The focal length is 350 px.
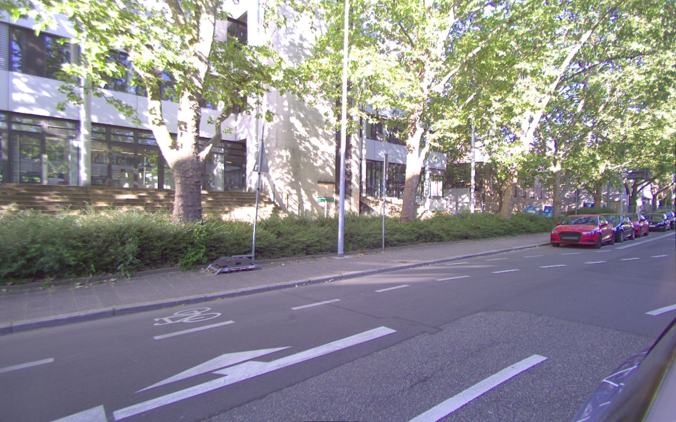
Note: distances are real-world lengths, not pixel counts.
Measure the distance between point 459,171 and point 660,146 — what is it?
1751cm

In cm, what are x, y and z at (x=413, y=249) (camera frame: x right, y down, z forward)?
(281, 144, 1219)

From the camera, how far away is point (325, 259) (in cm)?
987

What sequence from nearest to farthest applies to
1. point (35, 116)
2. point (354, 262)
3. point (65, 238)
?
point (65, 238) < point (354, 262) < point (35, 116)

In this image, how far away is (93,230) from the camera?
716 cm

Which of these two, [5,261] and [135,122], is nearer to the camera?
[5,261]

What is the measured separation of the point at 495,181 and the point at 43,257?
42.6 m

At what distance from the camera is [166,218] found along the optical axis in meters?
9.01

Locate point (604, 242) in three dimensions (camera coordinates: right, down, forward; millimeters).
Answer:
(11386, 1446, 14690)

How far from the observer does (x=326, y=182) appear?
67.8ft

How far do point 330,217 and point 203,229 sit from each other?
5.26 metres

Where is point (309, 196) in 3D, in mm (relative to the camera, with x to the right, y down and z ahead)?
(-1360, -590, 19901)

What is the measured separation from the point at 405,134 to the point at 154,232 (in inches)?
372

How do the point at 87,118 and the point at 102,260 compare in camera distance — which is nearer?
the point at 102,260

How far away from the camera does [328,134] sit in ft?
68.0

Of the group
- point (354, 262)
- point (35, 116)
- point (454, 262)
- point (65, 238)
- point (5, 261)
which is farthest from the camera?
point (35, 116)

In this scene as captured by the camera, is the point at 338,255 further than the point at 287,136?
No

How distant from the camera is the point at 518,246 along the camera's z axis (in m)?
14.4

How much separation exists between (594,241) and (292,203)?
45.9ft

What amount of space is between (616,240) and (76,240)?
20599 millimetres

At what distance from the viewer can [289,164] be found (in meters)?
19.1

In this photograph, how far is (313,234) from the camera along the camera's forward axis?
10.7m

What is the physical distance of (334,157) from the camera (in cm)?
2103
